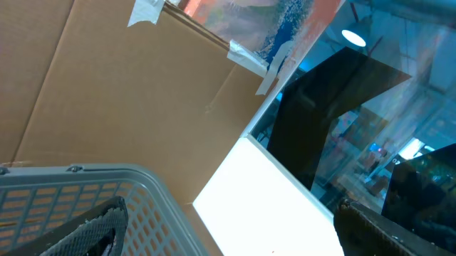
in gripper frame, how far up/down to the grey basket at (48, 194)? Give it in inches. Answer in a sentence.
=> The up/down offset of the grey basket at (48, 194) from the tool axis, in the end effector's frame, is 8.0in down.
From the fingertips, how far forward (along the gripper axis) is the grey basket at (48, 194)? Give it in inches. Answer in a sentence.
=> Depth-wise, along the approach, the grey basket at (48, 194) lies in front of the fingers by 9.1in.
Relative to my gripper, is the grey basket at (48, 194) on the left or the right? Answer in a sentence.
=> With the gripper as reference, the grey basket at (48, 194) sits to the left.
